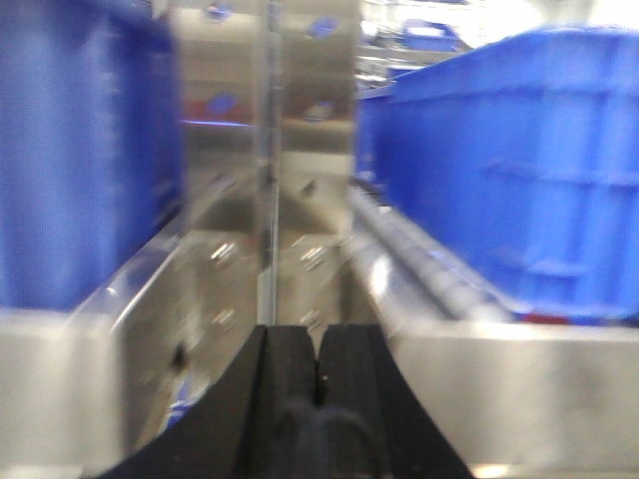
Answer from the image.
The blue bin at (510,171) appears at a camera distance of 300 mm.
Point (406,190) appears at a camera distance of 545 mm.
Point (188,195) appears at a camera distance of 305 mm.
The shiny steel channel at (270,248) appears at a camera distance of 329 mm.
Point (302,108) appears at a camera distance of 298 mm.
